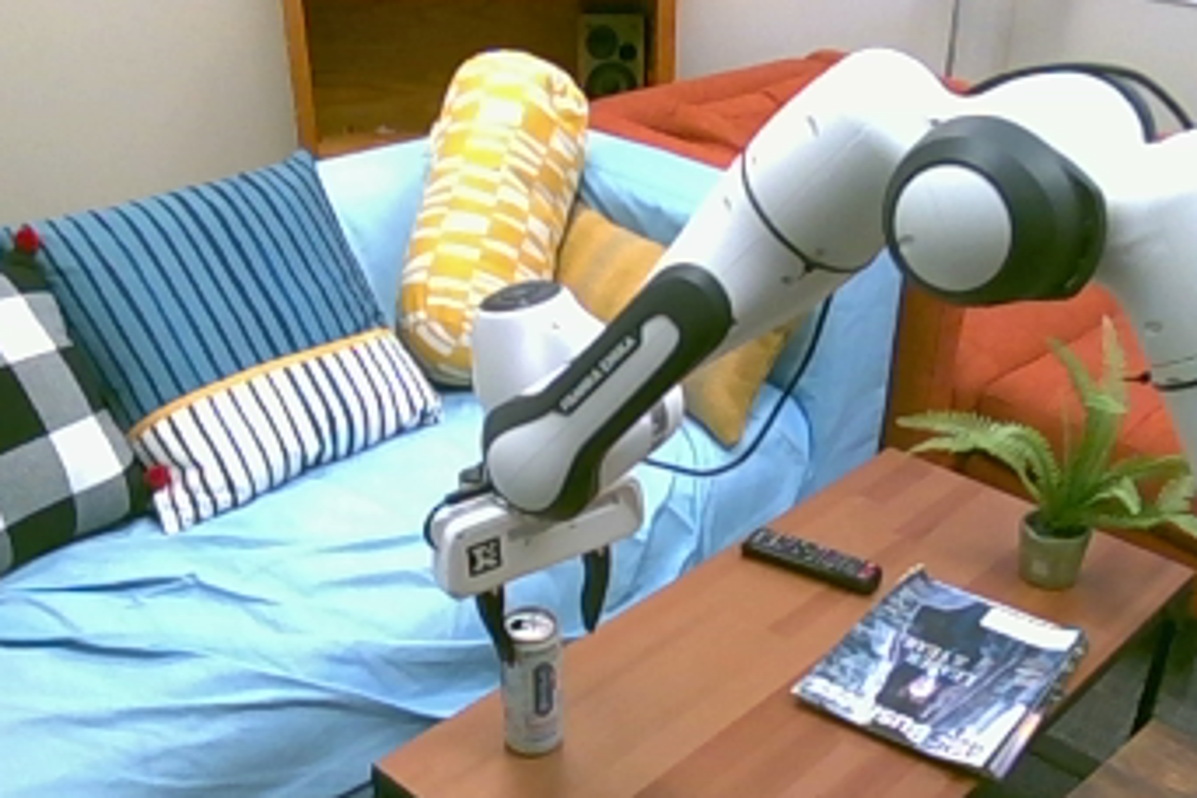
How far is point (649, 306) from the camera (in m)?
0.91
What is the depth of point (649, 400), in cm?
94.6
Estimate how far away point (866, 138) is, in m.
0.82
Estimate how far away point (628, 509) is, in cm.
124.7
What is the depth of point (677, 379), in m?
0.93
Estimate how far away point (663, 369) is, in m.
0.93
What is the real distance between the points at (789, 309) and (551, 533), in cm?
36.9
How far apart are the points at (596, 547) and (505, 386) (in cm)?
21.2
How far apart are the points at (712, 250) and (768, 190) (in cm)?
5.4
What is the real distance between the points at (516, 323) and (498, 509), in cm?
17.1
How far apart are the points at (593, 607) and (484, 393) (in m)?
0.26
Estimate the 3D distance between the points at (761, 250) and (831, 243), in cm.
4.6
